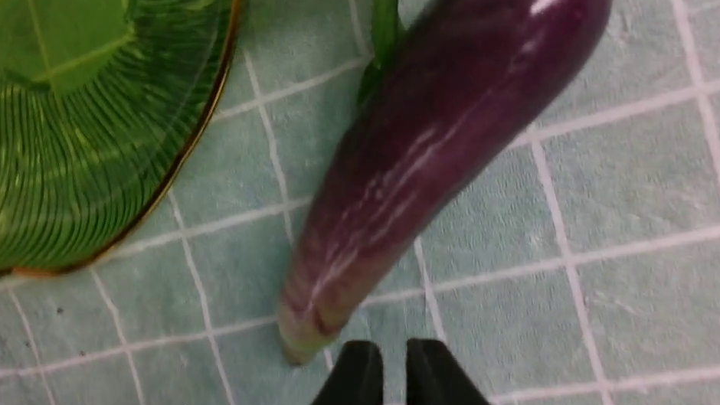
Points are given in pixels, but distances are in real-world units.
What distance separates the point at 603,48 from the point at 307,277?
0.116 m

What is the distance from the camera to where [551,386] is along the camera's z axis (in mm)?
226

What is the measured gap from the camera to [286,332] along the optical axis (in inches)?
9.40

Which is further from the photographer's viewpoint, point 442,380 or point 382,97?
point 382,97

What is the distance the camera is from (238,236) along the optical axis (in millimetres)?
271

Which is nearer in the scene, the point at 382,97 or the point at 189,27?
the point at 382,97

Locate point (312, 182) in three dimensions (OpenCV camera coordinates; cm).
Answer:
(-1.8, -0.7, 25.5)

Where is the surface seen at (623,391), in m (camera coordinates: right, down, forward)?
(0.082, 0.059, 0.217)

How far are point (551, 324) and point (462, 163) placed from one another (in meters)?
0.066

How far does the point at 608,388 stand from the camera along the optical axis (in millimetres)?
219

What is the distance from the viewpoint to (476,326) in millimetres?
234

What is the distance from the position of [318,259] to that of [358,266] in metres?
0.014

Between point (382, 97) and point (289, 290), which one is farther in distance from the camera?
point (289, 290)

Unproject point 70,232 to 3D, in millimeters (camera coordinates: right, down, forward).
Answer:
(-114, 12, 276)

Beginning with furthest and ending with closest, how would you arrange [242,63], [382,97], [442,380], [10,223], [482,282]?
[10,223] > [242,63] > [482,282] > [382,97] > [442,380]

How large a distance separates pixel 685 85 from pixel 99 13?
0.221 m

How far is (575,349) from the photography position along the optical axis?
8.72 inches

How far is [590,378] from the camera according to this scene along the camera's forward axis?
0.221 m

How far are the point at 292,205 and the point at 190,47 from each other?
7.2 cm

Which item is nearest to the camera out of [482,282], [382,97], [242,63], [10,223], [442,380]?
[442,380]

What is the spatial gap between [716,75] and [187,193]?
0.622 ft

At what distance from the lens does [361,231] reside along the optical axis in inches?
8.38

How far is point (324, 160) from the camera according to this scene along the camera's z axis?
0.252 m
